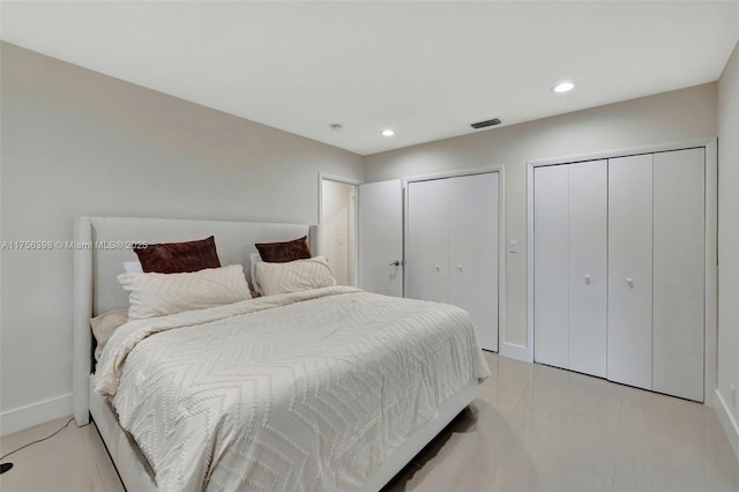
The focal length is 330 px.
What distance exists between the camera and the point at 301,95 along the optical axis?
2.66m

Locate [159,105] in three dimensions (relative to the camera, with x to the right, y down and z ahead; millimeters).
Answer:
(-1667, -1116, 2613)

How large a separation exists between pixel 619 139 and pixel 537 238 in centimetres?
104

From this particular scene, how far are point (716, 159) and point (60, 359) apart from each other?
478 centimetres

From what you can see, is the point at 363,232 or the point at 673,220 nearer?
the point at 673,220

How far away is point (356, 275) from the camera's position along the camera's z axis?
4.65m

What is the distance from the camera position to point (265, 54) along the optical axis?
207cm

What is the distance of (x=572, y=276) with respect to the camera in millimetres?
3012

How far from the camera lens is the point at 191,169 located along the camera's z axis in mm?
2814

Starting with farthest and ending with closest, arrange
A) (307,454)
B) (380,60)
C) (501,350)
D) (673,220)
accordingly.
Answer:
(501,350) > (673,220) > (380,60) > (307,454)

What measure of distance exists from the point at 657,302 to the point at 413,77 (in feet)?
8.45

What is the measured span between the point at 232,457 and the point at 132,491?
838 millimetres

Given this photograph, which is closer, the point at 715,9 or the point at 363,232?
the point at 715,9

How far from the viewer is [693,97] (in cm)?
246

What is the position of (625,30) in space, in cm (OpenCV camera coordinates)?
(141, -119, 181)

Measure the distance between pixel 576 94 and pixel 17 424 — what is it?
4500 millimetres

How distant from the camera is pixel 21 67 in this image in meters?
2.02

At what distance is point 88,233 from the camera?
2158mm

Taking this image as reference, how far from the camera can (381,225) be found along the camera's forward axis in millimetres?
4352

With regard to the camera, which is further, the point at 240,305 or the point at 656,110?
the point at 656,110

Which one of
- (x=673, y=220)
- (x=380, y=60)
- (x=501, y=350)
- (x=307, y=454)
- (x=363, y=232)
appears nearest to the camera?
(x=307, y=454)

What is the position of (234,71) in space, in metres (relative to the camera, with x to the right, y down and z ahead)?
(-0.93, -1.21, 2.28)

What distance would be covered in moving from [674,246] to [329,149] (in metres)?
3.48
